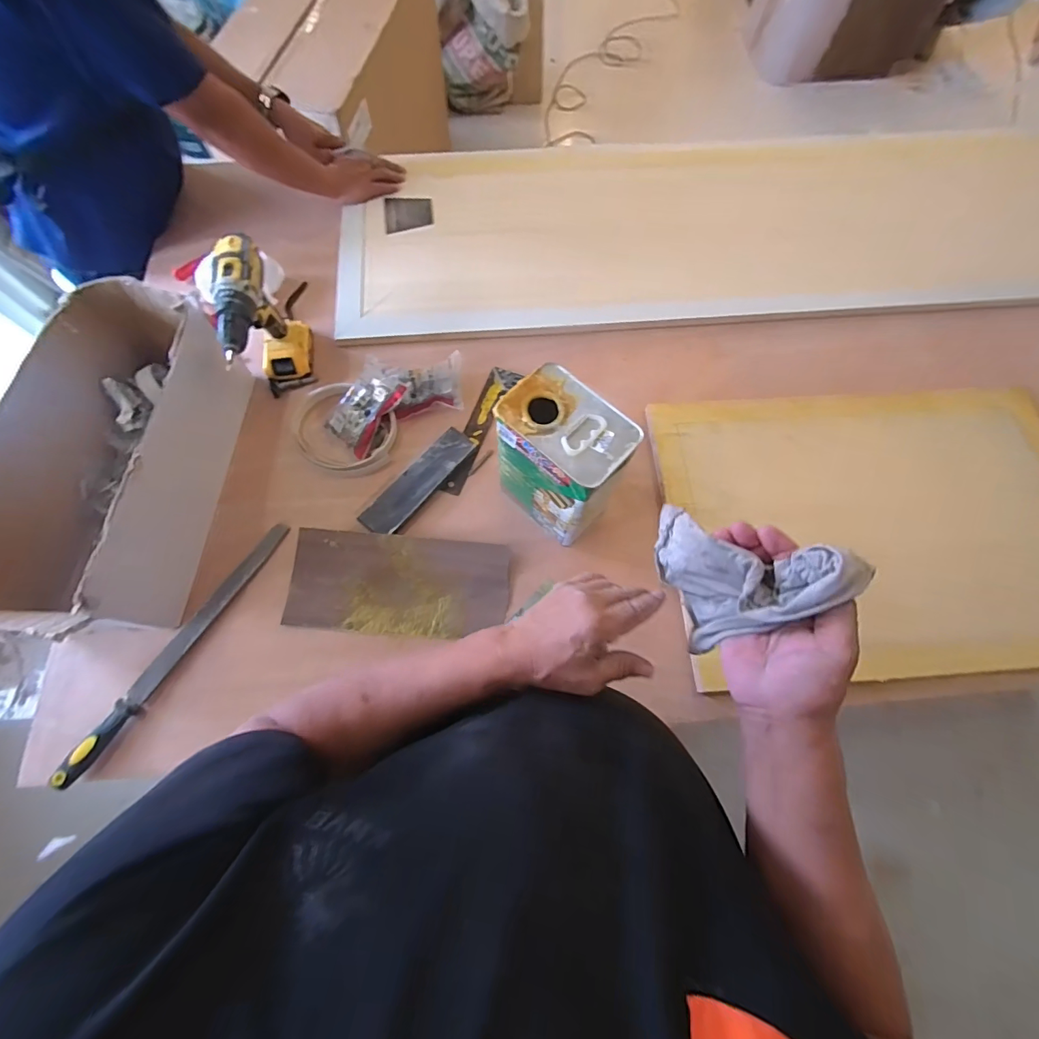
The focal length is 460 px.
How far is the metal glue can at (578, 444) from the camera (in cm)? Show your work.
Opposite edges: (494, 407), (607, 494)
Actual size ≈ 20.0 cm
Size in the image = √((607 - 494)² + (494 - 407)²) = 143 px
Depth = focal length · actual size / size in the image = 460 · 20.0 / 143 = 64.3 cm
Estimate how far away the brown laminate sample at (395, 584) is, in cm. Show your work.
Opposite edges: (290, 578), (510, 597)
Actual size ≈ 33.1 cm
Size in the image = √((510 - 290)² + (597 - 578)²) = 221 px
Depth = focal length · actual size / size in the image = 460 · 33.1 / 221 = 68.9 cm
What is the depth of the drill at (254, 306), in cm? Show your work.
Opposite edges: (214, 246), (304, 385)
Actual size ≈ 26.0 cm
Size in the image = √((304 - 214)² + (385 - 246)²) = 166 px
Depth = focal length · actual size / size in the image = 460 · 26.0 / 166 = 72.0 cm
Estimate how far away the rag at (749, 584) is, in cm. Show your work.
Opposite edges: (658, 520), (874, 576)
Actual size ≈ 19.0 cm
Size in the image = √((874 - 658)² + (576 - 520)²) = 223 px
Depth = focal length · actual size / size in the image = 460 · 19.0 / 223 = 39.2 cm
